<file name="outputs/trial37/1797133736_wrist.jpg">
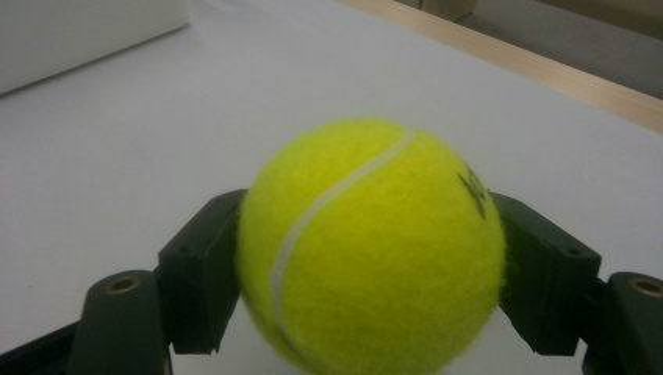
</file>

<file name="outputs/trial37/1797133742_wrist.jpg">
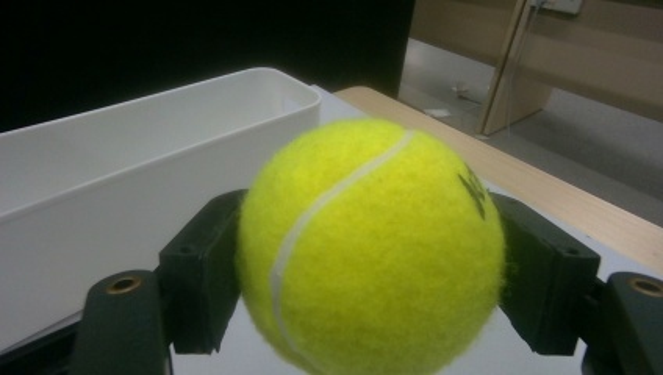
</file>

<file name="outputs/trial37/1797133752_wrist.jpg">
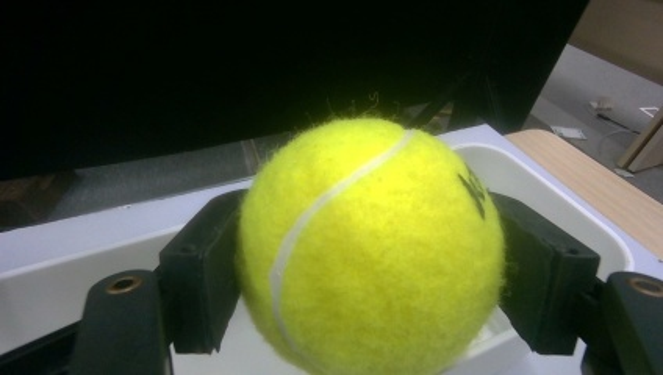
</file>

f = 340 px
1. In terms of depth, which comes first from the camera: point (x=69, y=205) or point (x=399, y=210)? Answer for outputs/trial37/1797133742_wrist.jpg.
Point (x=399, y=210).
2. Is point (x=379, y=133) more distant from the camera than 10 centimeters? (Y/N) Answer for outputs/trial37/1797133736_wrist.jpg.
N.
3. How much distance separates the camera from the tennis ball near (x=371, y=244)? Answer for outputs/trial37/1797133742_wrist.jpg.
Approximately 6.7 centimeters.
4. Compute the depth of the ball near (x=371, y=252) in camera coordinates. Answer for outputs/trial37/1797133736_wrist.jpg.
Approximately 6.5 centimeters.
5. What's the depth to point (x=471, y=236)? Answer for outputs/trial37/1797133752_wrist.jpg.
Approximately 7.2 centimeters.
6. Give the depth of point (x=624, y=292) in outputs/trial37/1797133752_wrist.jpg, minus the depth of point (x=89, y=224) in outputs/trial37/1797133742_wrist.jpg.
-13.7 centimeters.
